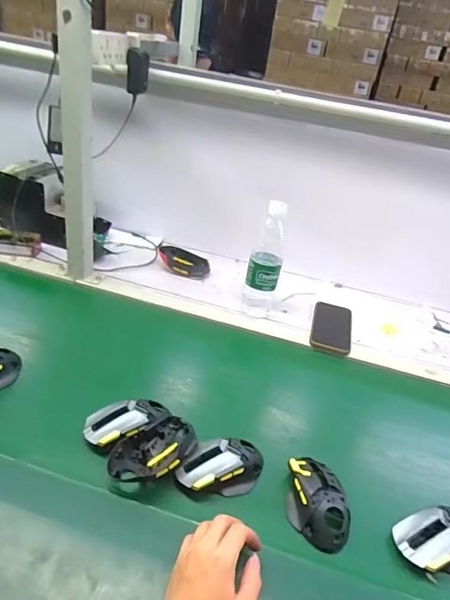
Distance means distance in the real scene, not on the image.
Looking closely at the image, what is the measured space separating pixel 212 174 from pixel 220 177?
0.070ft

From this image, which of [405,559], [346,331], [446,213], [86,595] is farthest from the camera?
[446,213]

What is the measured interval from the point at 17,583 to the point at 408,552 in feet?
1.372

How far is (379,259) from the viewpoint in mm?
1158

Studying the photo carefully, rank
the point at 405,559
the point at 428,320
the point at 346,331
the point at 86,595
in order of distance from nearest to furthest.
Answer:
the point at 86,595 < the point at 405,559 < the point at 346,331 < the point at 428,320

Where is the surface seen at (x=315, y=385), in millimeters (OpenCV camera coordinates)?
(159, 150, 787)

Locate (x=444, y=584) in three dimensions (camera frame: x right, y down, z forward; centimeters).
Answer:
(24.5, 31.8, 50.0)

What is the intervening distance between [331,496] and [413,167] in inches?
32.43

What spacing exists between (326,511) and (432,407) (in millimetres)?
319

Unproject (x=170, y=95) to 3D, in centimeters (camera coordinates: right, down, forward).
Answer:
(-11.1, -41.4, 90.6)

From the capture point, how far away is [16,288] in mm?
1004

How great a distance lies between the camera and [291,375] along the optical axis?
2.708ft

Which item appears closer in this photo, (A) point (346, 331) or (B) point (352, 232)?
(A) point (346, 331)

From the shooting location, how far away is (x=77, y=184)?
0.794m

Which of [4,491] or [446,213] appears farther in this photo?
[446,213]

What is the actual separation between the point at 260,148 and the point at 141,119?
0.283 meters

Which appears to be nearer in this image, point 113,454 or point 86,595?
point 86,595

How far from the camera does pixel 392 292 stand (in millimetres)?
1168

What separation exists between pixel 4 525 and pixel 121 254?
63.8 centimetres

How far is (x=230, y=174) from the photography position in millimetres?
1067

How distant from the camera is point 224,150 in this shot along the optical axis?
40.56 inches

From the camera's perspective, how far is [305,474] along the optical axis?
1.868 ft

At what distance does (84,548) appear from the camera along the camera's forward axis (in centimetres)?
47.7
